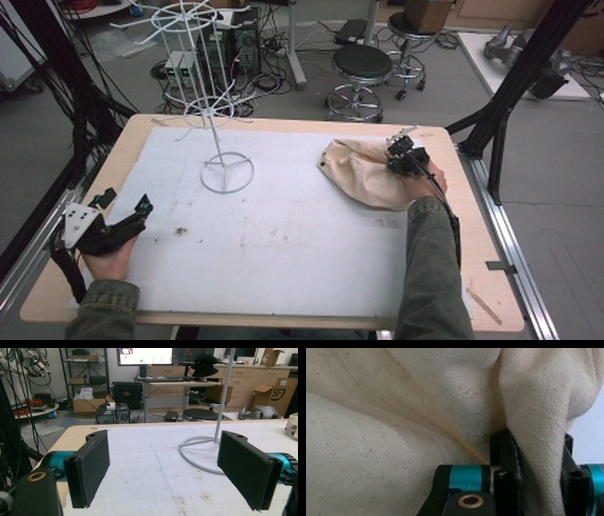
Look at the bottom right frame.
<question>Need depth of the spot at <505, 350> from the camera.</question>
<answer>The distance between the lens and the spot at <505, 350> is 10.4cm.</answer>
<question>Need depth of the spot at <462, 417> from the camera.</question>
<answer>The distance between the lens and the spot at <462, 417> is 11.4cm.</answer>
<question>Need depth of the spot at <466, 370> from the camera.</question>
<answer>The distance between the lens and the spot at <466, 370> is 10.6cm.</answer>
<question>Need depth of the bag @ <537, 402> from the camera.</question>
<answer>The distance between the lens and the bag @ <537, 402> is 8.9cm.</answer>
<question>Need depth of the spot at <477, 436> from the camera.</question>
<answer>The distance between the lens and the spot at <477, 436> is 12.1cm.</answer>
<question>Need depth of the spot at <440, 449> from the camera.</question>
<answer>The distance between the lens and the spot at <440, 449> is 12.5cm.</answer>
